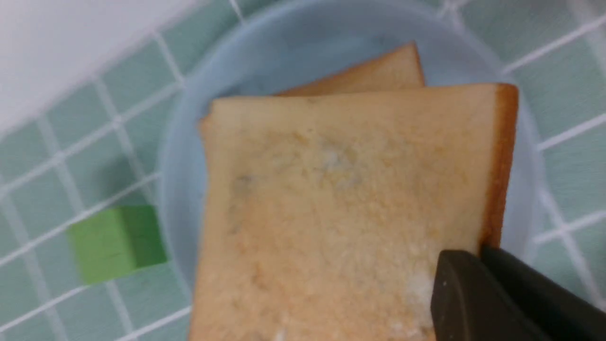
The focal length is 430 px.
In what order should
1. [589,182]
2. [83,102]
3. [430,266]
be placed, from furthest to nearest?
[83,102]
[589,182]
[430,266]

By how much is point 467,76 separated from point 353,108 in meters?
0.093

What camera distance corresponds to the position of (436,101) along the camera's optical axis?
0.118 m

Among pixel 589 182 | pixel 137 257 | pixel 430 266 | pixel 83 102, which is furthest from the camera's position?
pixel 83 102

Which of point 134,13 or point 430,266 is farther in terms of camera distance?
point 134,13

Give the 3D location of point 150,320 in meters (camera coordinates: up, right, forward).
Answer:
(-0.083, -0.089, 0.247)

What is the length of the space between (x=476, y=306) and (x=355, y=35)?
0.486 feet

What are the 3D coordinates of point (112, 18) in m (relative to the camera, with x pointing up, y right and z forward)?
(0.086, -0.105, 0.234)

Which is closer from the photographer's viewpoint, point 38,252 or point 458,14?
point 458,14

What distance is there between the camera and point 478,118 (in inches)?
4.53

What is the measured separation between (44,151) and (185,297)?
12.6cm

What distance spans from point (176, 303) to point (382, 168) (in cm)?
17.2

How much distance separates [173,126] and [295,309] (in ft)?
0.435

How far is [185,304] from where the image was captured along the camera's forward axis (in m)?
0.241

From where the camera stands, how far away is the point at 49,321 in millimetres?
264

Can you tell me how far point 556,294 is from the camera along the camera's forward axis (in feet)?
0.293

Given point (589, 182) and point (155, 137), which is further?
point (155, 137)

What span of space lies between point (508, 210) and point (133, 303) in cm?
20.7

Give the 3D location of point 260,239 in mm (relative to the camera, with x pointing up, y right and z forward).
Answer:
(-19, -14, 126)

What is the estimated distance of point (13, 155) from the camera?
10.56 inches

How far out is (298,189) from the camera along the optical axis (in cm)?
12.5

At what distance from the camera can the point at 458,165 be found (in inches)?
4.52

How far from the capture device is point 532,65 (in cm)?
19.2
